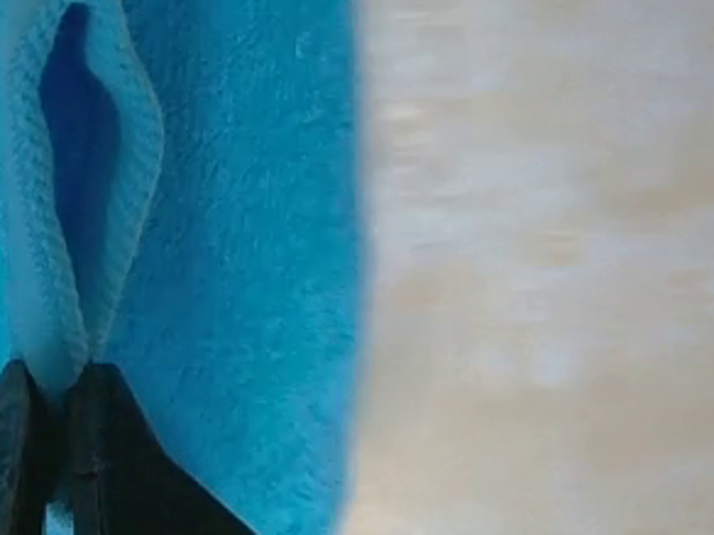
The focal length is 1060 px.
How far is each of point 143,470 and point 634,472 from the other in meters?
0.179

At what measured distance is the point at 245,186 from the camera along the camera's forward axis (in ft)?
0.647

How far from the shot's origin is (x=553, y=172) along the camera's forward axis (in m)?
0.219

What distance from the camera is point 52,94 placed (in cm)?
13.9

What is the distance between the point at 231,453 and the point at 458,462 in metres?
0.056

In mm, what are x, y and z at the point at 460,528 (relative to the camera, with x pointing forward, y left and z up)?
(260, -22, -61)

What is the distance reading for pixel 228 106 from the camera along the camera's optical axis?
0.620 ft

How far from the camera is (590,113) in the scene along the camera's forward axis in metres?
0.214

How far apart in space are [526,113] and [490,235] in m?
0.026

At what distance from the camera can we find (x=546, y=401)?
0.245 metres

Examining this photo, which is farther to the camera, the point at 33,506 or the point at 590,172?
the point at 590,172

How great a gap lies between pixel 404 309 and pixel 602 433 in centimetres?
5.6

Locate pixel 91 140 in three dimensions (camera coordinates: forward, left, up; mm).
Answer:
(144, 37, 18)

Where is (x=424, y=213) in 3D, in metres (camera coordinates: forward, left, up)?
(0.219, -0.012, 0.011)

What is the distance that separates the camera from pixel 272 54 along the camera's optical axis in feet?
0.621

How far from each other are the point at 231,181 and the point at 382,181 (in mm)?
34

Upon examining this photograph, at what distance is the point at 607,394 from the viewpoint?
24.7 cm

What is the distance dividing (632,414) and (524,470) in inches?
1.02

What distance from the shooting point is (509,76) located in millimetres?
208
